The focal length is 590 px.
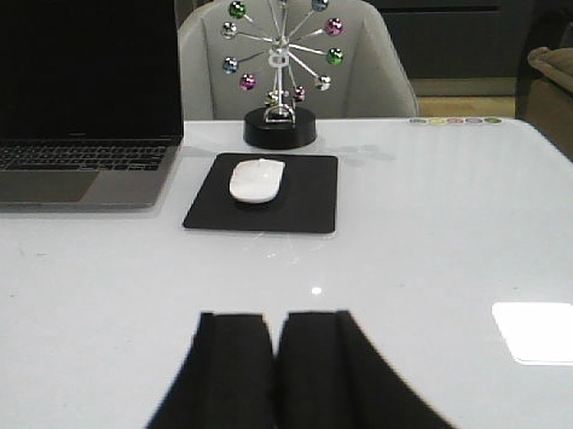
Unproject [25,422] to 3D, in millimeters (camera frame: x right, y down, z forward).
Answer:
(-175, 140, 402)

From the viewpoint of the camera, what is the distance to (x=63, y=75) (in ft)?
2.681

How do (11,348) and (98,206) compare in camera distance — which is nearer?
(11,348)

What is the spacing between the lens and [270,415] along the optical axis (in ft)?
0.295

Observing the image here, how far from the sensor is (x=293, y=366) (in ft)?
0.333

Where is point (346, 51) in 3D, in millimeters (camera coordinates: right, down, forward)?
(105, -287, 1043)

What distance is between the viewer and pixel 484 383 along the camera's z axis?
1.432 ft

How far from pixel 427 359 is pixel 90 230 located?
0.370 meters

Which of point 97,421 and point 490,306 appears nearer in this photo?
point 97,421

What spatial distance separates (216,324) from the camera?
11.1 centimetres

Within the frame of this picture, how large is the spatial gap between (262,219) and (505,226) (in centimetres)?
25.5

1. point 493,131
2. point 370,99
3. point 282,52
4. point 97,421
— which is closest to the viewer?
point 97,421

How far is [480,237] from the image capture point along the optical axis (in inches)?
24.24

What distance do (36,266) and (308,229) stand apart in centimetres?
27.2

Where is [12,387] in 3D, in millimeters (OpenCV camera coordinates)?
(-198, 125, 430)

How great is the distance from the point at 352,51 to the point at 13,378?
79.5 centimetres

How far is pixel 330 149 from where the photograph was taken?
0.827 meters

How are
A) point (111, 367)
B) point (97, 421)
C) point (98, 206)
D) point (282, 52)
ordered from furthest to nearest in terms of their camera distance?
point (282, 52) > point (98, 206) > point (111, 367) > point (97, 421)

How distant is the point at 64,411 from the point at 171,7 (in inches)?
21.89

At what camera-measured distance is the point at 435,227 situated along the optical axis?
2.078 ft

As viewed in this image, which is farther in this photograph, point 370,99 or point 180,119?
point 370,99

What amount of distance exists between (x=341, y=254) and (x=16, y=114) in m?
0.537

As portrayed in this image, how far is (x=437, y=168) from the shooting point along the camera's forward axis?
768 millimetres
